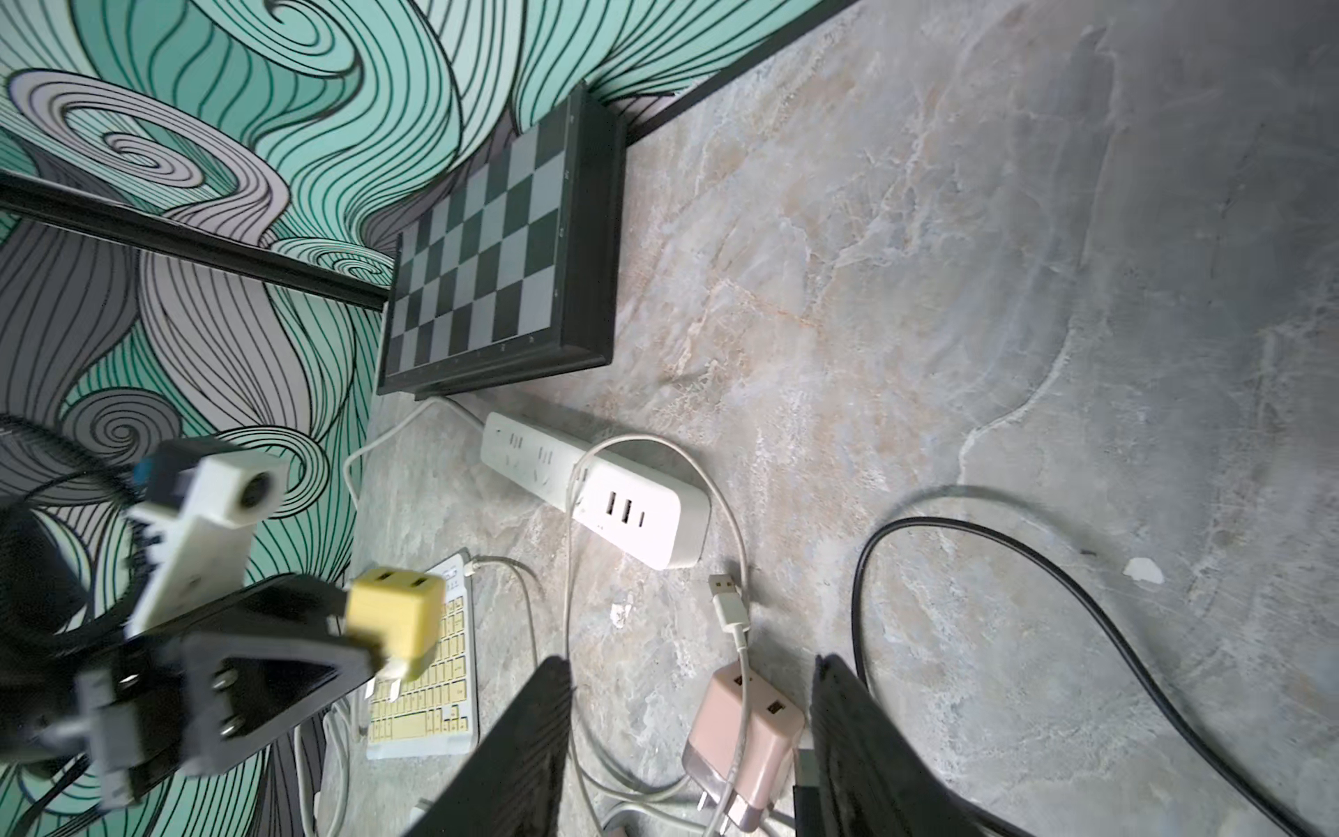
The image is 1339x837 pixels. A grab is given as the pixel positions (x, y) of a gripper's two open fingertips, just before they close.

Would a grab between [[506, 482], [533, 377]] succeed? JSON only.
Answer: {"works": false, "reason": "off_balance"}

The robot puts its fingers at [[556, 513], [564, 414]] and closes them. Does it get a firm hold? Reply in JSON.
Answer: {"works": true}

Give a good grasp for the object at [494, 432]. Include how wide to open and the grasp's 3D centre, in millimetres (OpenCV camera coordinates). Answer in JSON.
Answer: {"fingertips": [[572, 536], [590, 411]], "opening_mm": 81, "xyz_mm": [-69, 38, 325]}

